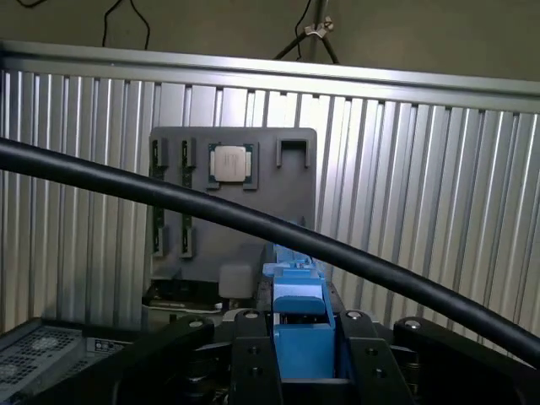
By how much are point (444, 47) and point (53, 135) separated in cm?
132.4

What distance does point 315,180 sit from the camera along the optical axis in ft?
1.350

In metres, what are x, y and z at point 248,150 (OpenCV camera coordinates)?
(-0.025, -0.066, 0.394)

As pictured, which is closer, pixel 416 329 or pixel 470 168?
pixel 416 329

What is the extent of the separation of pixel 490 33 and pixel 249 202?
132.9 cm

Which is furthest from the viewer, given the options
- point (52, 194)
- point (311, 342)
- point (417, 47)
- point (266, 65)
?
point (417, 47)

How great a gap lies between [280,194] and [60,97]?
1.009 ft

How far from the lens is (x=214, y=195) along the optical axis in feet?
1.358

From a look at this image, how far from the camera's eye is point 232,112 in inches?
16.07

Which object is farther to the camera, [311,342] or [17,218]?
[17,218]

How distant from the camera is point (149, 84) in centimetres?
41.0

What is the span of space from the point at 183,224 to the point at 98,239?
0.421ft

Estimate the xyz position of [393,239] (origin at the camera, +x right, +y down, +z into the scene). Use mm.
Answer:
(154, 41, 412)

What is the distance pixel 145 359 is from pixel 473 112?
44.3 cm

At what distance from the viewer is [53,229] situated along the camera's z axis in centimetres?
43.4

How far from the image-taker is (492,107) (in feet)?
1.292

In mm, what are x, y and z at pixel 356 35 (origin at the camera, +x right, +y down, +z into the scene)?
(324, -637, 1232)

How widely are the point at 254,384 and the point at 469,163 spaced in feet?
1.376

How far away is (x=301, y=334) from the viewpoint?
0.356 ft

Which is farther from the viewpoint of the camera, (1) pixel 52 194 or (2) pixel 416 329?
(1) pixel 52 194

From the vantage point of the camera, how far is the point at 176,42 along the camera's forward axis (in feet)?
4.054

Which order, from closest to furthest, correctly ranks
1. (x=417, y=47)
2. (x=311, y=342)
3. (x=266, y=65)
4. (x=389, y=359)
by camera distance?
1. (x=389, y=359)
2. (x=311, y=342)
3. (x=266, y=65)
4. (x=417, y=47)

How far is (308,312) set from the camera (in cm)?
11.4
